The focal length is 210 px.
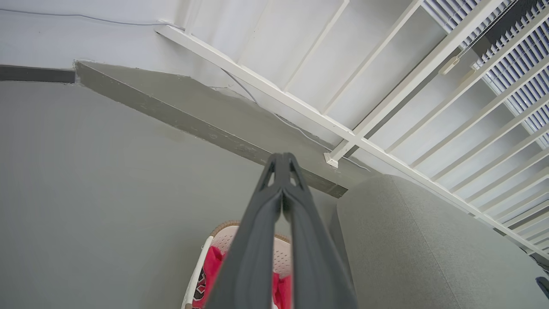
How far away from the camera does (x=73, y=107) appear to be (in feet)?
1.84

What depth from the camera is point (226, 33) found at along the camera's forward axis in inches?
31.71

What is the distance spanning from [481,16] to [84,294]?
48.96 inches

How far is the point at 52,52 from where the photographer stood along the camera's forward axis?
526 mm

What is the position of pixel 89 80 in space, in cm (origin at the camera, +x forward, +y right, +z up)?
(61.6, -56.3, 20.9)

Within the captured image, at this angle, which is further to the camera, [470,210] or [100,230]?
[470,210]

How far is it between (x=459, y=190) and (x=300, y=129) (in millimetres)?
982

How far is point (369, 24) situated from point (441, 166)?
833 millimetres

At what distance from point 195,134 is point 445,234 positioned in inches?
30.64

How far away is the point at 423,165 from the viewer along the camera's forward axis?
1073mm

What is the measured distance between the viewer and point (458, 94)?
2.594 feet

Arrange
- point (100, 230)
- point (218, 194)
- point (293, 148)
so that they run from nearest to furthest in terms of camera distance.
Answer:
point (100, 230) < point (218, 194) < point (293, 148)

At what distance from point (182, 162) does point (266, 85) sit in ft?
1.30

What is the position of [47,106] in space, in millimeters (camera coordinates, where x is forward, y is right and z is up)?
(523, -599, 112)

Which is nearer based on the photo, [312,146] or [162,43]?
[162,43]

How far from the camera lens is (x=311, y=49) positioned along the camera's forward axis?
0.71 m

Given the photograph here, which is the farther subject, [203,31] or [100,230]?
[203,31]

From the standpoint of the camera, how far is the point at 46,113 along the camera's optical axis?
50.7cm

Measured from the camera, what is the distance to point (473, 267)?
43.3 cm

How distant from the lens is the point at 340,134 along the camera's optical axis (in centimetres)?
89.9

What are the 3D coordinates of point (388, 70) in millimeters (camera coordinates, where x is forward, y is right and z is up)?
(937, 521, 353)

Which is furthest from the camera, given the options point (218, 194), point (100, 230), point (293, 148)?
point (293, 148)

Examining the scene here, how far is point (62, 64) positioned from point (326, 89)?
0.97m
